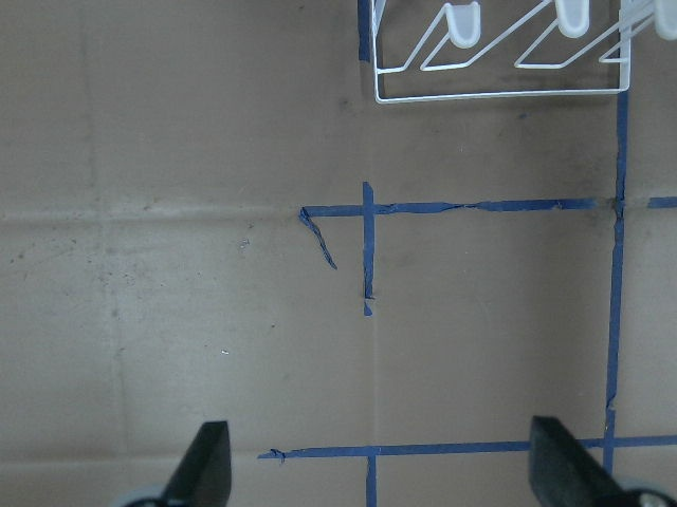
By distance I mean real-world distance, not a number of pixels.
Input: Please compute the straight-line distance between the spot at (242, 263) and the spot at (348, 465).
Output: Approx. 9.0 in.
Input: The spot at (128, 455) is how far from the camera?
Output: Approx. 19.3 in.
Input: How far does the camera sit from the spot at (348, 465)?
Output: Approx. 19.5 in.
